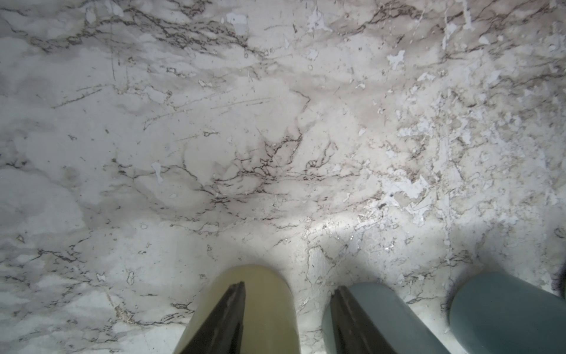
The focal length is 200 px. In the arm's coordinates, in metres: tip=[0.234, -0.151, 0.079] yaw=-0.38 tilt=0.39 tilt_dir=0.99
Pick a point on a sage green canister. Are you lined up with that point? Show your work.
Sage green canister: pixel (508, 317)
Spot straight below the gripper: (279, 238)
Offset right in the picture ≈ 0.155 m
Offset up in the picture ≈ -0.044 m
Picture right, in the arm's axes = (cos(yaw), sin(yaw)) = (cos(-0.38), sin(-0.38)) = (0.929, -0.371)
Picture up, in the arm's axes = (-sin(yaw), cos(yaw)) = (0.371, 0.929)
Move = offset right × picture right + offset up × picture up = 0.155 × (0.929, -0.371) + (-0.044) × (0.371, 0.929) = (0.128, -0.098) m
Goal = tip + move = (0.234, -0.151) + (0.128, -0.098) = (0.362, -0.249) m
Distance to move = √(0.128² + (-0.098)²) = 0.161 m
Lined up (within 0.02 m)? 0.161 ≥ 0.02, so no
